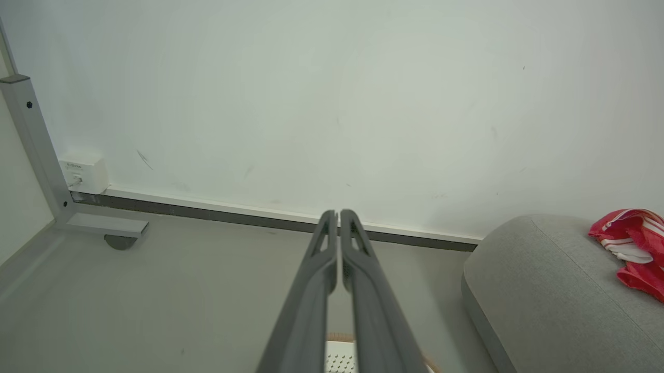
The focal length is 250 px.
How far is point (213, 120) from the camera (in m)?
0.60
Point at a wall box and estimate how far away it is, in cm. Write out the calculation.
Position in the image: (82, 173)
Endpoints: (83, 153), (83, 192)
Size in pixels = 192 - 153 = 39 px
True size ≈ 10.0 cm
Distance from the camera = focal length * true size / size in pixels = 250 * 10.0 / 39 = 64.1 cm
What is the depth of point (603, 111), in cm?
65.5
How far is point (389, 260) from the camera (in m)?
0.81
